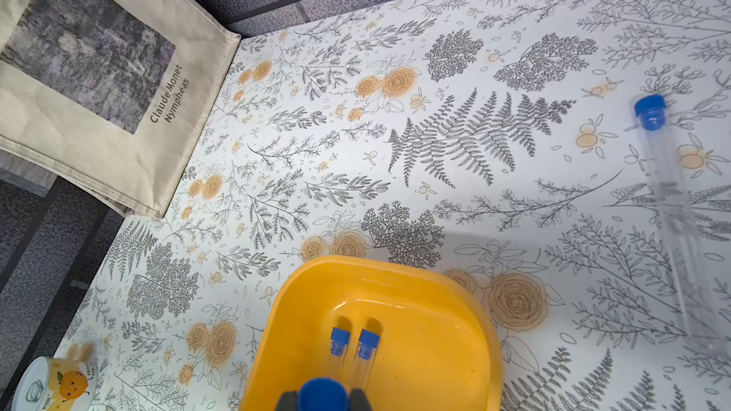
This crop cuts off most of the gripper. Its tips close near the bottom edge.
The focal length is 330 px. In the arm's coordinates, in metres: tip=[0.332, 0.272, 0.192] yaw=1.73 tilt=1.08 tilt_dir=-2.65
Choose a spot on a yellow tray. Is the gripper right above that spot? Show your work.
Yellow tray: pixel (453, 358)
Going straight down, the gripper lands at: (319, 409)
Error right in the image ~ 0.009 m
Error up in the image ~ 0.036 m
Image right, in the arm's axes = (cos(yaw), sin(yaw)) = (cos(1.73), sin(1.73)) = (-0.159, 0.987)
Image up, in the arm's axes = (-sin(yaw), cos(yaw)) = (-0.987, -0.159)
Move = error right * image right + error up * image up = 0.009 * (-0.159, 0.987) + 0.036 * (-0.987, -0.159) = (-0.037, 0.003) m
Goal = tip + move = (0.332, 0.272) + (-0.037, 0.003) = (0.295, 0.275) m
Length of the move = sqrt((-0.037)**2 + 0.003**2) = 0.037 m
Lined up (within 0.02 m)? 0.037 >= 0.02, so no
